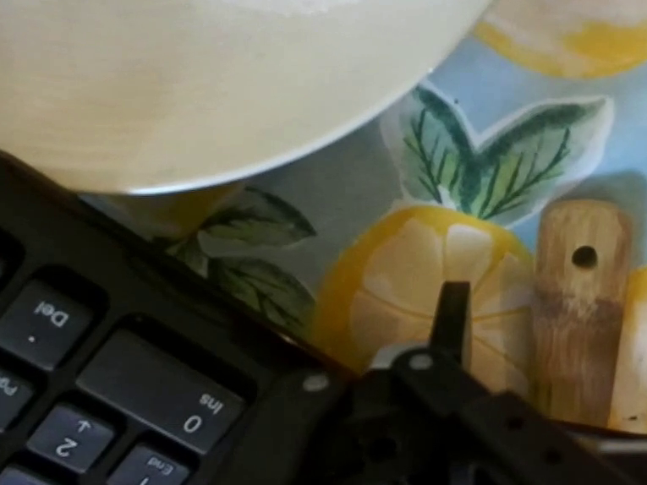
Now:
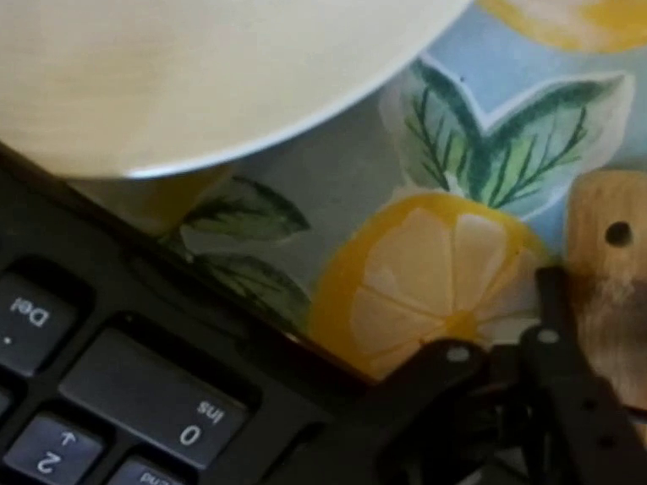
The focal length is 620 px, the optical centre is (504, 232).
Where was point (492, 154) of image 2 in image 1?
[482, 170]
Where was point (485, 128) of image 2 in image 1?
[477, 146]
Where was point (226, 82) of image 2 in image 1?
[242, 106]
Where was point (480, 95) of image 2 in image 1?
[473, 116]
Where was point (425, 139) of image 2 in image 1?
[422, 156]
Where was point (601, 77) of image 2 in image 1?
[584, 100]
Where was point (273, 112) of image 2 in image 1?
[284, 135]
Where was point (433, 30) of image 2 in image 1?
[430, 61]
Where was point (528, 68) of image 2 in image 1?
[516, 92]
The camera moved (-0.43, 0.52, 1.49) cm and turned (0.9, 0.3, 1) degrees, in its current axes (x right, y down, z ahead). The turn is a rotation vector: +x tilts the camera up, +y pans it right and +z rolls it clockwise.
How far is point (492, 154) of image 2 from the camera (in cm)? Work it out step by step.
In image 1: (482, 170)
Lens distortion: small
With the camera's turn undone = (482, 170) rotated by (-0.9, -0.3, -1) degrees = (478, 180)
Parallax in y = 180 - 154 = 26 px
Pixels from centre = 180 - 232 = -52 px
Depth = (focal length · move down - pixels from centre · move ahead) / parallax = (620 · 0.52 - (-52) · 1.49) / 26 = (322.4 - (-77.48)) / 26 = 399.88 / 26 = 15.4 cm
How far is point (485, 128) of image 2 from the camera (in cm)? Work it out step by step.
In image 1: (477, 146)
Lens distortion: small
With the camera's turn undone = (477, 146) rotated by (-0.9, -0.3, -1) degrees = (472, 156)
Parallax in y = 156 - 128 = 28 px
Pixels from centre = 156 - 232 = -76 px
Depth = (focal length · move down - pixels from centre · move ahead) / parallax = (620 · 0.52 - (-76) · 1.49) / 28 = (322.4 - (-113.24)) / 28 = 435.64 / 28 = 15.6 cm
